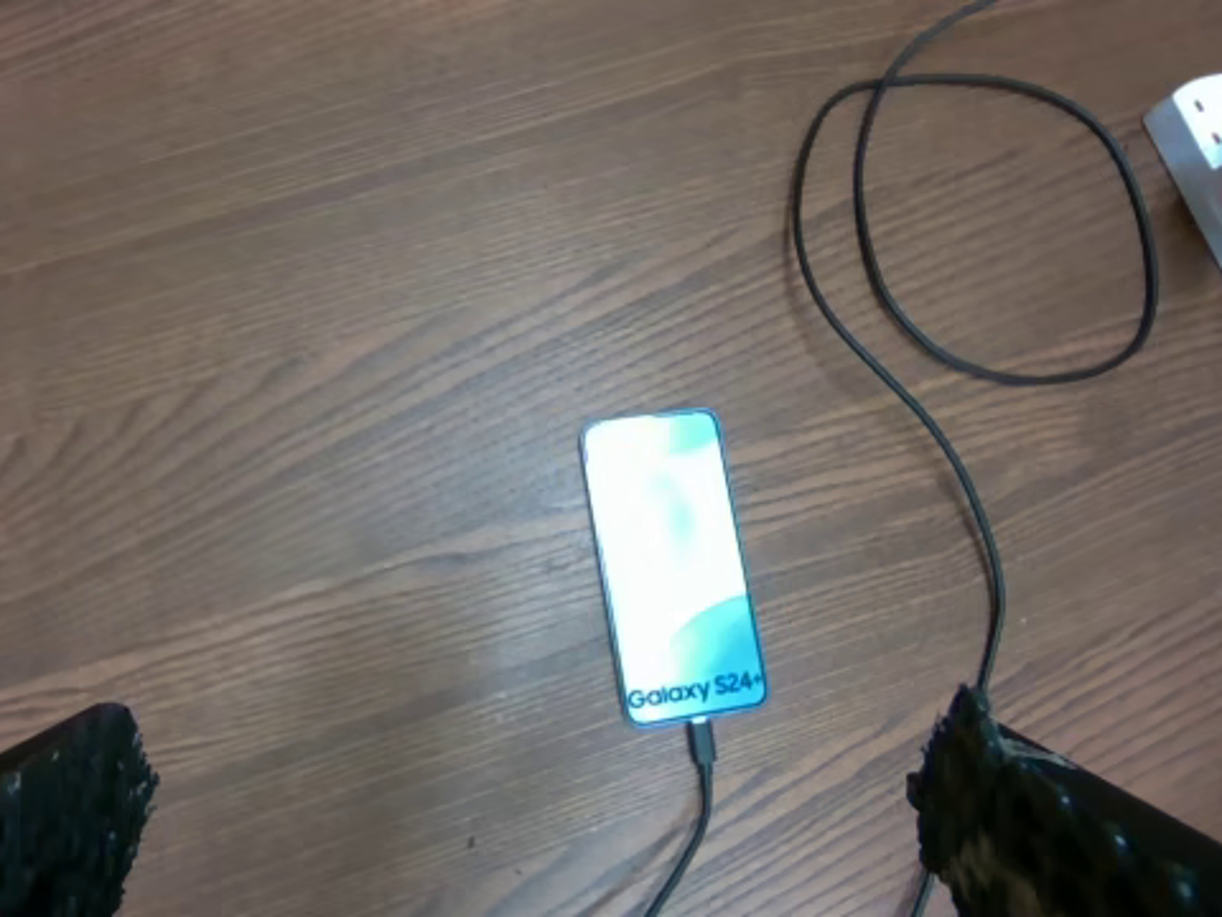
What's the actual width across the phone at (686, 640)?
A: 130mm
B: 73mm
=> B
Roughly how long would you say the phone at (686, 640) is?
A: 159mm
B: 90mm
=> A
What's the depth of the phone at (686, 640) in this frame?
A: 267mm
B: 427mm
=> B
